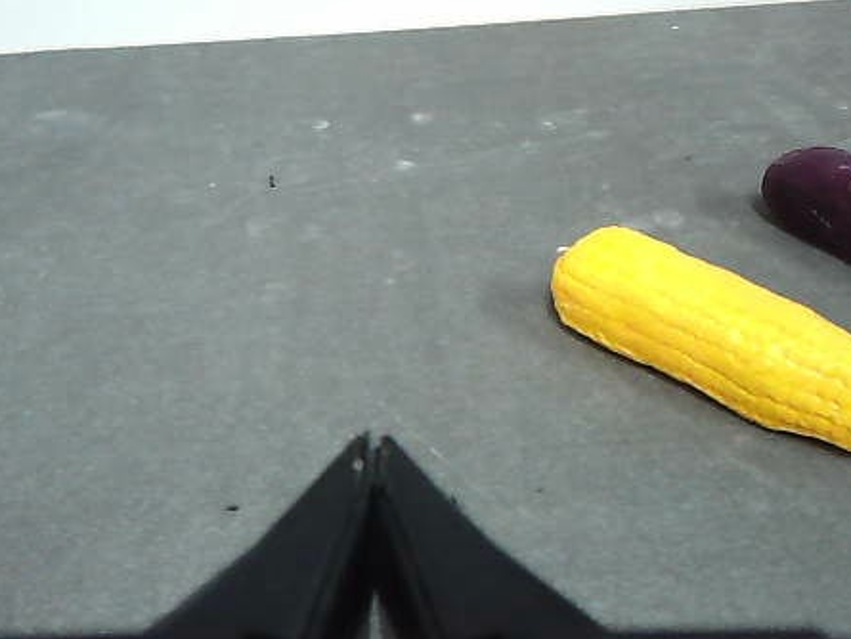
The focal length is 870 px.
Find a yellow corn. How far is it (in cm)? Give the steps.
Position in the image: (660, 307)
Edges: (712, 396), (765, 290)
Size in the image = √((765 − 712)² + (396 − 290)²) = 119 px
Actual size ≈ 4.2 cm
Depth = focal length × actual size ÷ size in the image = 870 × 4.2 ÷ 119 = 30.7 cm
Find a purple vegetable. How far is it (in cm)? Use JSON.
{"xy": [830, 198], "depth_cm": 38.6}
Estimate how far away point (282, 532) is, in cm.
9.8
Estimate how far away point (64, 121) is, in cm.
57.2
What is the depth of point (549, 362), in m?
0.339
